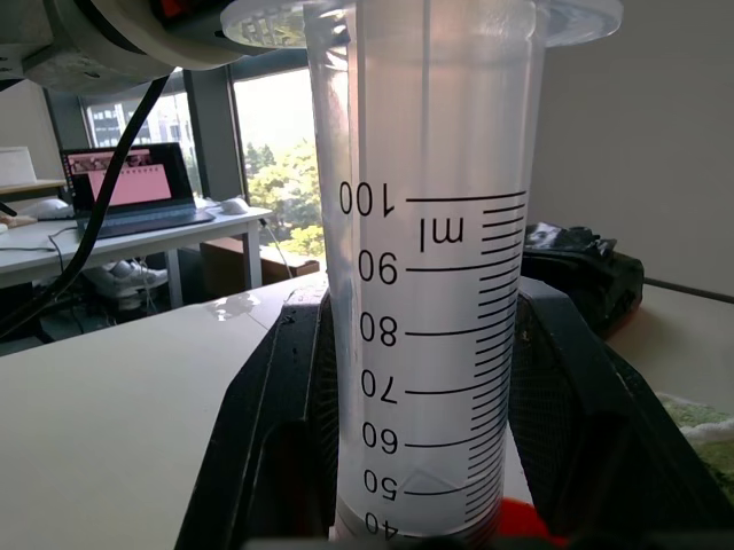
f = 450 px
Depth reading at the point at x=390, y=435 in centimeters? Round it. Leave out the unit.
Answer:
8
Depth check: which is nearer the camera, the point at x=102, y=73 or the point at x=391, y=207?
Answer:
point at x=391, y=207
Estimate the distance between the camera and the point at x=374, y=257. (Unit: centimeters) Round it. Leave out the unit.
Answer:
7
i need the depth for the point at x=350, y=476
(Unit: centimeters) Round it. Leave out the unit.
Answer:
8
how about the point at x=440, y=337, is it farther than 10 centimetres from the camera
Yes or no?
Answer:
No
